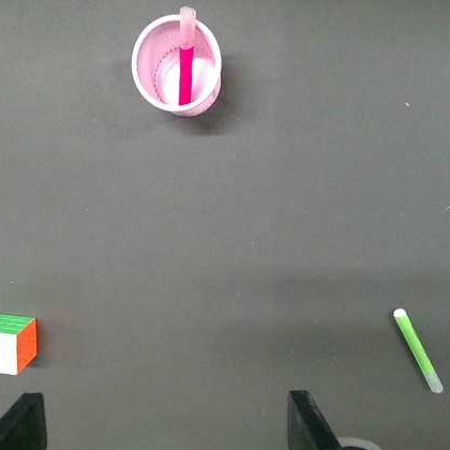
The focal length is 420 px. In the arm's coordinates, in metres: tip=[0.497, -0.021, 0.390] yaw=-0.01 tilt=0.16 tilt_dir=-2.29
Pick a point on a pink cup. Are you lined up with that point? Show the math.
Pink cup: pixel (155, 48)
Where the gripper would land: (217, 247)
Error right in the picture ≈ -0.062 m
Error up in the picture ≈ 0.229 m
Picture right, in the arm's axes = (cos(yaw), sin(yaw)) = (cos(-0.01), sin(-0.01)) = (1.000, -0.010)
Picture up, in the arm's axes = (-sin(yaw), cos(yaw)) = (0.010, 1.000)
Move = error right × picture right + error up × picture up = -0.062 × (1.000, -0.010) + 0.229 × (0.010, 1.000) = (-0.060, 0.230) m
Goal = tip + move = (0.497, -0.021) + (-0.060, 0.230) = (0.437, 0.209) m
Distance to move = √((-0.060)² + 0.230²) = 0.238 m
Lined up (within 0.02 m)? 0.238 ≥ 0.02, so no
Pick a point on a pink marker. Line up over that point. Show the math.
Pink marker: pixel (186, 27)
Where the gripper would land: (217, 247)
Error right in the picture ≈ -0.023 m
Error up in the picture ≈ 0.236 m
Picture right, in the arm's axes = (cos(yaw), sin(yaw)) = (cos(-0.01), sin(-0.01)) = (1.000, -0.010)
Picture up, in the arm's axes = (-sin(yaw), cos(yaw)) = (0.010, 1.000)
Move = error right × picture right + error up × picture up = -0.023 × (1.000, -0.010) + 0.236 × (0.010, 1.000) = (-0.021, 0.236) m
Goal = tip + move = (0.497, -0.021) + (-0.021, 0.236) = (0.476, 0.215) m
Distance to move = √((-0.021)² + 0.236²) = 0.237 m
Lined up before the move (within 0.02 m)? 0.237 ≥ 0.02, so no
